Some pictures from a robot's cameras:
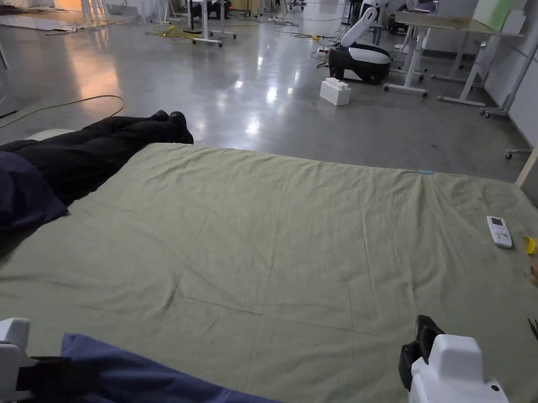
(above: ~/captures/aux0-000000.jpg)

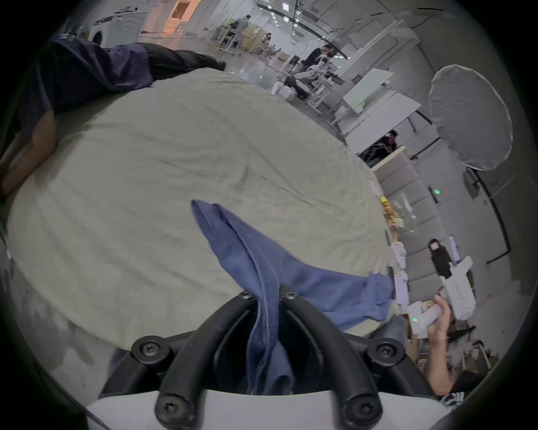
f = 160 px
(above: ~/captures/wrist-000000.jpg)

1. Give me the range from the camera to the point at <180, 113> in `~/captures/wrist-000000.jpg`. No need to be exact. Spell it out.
three hundred thirty-nine millimetres
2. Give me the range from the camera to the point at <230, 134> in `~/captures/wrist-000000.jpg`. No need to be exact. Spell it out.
four hundred three millimetres
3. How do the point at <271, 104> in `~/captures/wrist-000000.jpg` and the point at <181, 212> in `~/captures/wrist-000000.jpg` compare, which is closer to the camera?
the point at <181, 212> in `~/captures/wrist-000000.jpg`
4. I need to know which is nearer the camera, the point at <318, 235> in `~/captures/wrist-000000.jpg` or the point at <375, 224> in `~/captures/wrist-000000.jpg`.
the point at <318, 235> in `~/captures/wrist-000000.jpg`
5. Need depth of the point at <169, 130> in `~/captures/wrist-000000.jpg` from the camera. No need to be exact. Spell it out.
two hundred ninety-seven millimetres
